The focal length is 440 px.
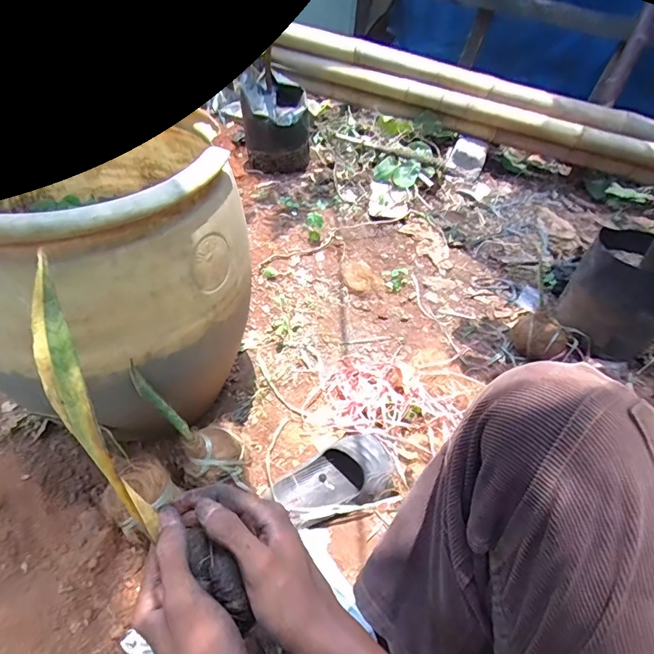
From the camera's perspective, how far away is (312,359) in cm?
98.3

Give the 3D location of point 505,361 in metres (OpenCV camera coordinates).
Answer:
(0.425, 0.082, 1.035)

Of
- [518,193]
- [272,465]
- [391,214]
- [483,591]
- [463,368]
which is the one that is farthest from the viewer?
[518,193]

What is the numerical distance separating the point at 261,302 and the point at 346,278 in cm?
25.0

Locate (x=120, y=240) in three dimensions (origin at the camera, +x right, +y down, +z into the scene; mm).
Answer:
(-229, -96, 484)

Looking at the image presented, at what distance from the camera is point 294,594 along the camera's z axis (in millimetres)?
272

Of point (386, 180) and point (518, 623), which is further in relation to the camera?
point (386, 180)

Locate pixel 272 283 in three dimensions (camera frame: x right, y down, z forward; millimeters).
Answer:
(-146, -118, 1174)

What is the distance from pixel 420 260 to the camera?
1.318m

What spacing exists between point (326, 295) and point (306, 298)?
5.7cm

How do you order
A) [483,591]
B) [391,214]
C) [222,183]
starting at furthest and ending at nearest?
[391,214] → [222,183] → [483,591]

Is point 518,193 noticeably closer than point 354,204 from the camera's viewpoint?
No

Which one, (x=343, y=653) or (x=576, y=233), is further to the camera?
(x=576, y=233)

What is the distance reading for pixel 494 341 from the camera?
1090mm

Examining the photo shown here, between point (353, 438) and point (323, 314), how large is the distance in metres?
0.407

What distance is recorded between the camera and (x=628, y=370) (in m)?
1.091

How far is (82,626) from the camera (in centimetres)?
61.4

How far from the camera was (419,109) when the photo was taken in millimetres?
1714

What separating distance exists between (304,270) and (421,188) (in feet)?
2.008

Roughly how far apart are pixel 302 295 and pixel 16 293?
0.735m

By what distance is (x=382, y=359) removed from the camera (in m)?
0.991

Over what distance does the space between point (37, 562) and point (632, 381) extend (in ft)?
4.247

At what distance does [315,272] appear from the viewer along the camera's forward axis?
48.10 inches
